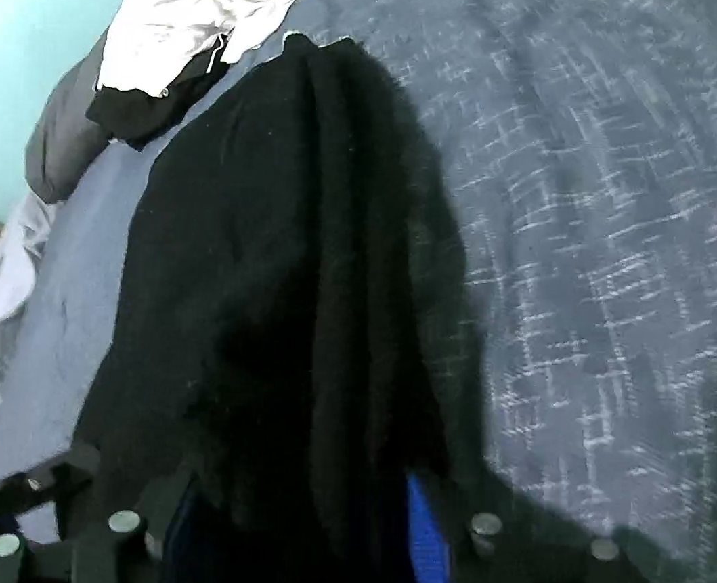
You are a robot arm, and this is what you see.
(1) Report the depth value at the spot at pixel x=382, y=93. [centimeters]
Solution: 19.6 centimetres
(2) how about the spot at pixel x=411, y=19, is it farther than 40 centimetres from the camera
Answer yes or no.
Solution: No
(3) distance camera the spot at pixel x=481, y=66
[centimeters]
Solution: 16.0 centimetres
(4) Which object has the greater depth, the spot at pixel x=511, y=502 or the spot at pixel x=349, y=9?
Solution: The spot at pixel x=349, y=9
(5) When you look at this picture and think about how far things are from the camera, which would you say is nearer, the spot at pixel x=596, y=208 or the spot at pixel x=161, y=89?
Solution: The spot at pixel x=596, y=208
